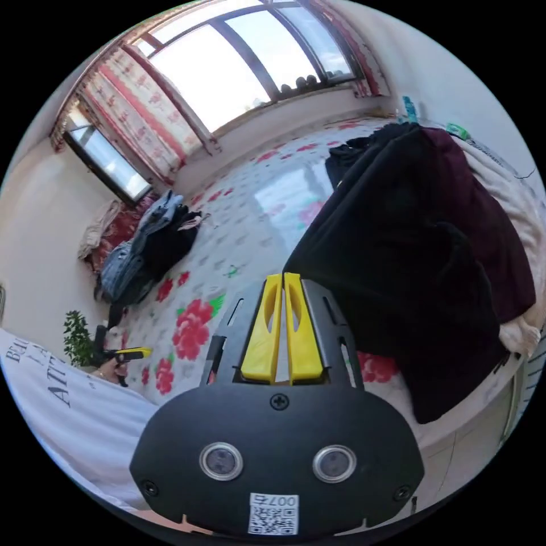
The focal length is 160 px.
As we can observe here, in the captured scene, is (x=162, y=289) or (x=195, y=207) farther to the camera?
(x=195, y=207)

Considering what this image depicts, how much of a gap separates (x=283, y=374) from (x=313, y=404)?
26.1 centimetres

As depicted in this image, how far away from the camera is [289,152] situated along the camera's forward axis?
3.027 feet

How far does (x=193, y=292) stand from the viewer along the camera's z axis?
55.3 centimetres

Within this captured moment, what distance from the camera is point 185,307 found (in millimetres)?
532

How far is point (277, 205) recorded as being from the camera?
0.584 meters

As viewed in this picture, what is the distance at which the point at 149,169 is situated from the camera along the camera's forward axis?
3.826ft

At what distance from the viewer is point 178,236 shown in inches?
27.37

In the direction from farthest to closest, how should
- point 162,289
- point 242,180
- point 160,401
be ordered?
point 242,180 → point 162,289 → point 160,401

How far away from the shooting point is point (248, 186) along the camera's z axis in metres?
0.849

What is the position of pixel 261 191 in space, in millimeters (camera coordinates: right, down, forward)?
(-61, -432, 725)

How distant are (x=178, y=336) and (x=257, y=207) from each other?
0.598 m

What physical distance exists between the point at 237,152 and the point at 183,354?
5.945 ft

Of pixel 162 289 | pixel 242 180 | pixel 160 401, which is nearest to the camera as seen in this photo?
pixel 160 401

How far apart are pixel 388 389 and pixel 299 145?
4.537ft

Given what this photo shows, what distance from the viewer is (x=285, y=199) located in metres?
0.581

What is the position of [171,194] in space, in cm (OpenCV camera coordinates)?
(-53.8, -43.6, 66.6)

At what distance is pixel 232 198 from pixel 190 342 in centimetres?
79.2

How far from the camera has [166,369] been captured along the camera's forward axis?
420 mm

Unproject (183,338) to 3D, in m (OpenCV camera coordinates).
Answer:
(-0.298, 0.199, 0.456)

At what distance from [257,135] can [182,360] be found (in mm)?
1892

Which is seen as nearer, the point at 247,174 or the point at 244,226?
the point at 244,226

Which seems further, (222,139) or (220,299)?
(222,139)
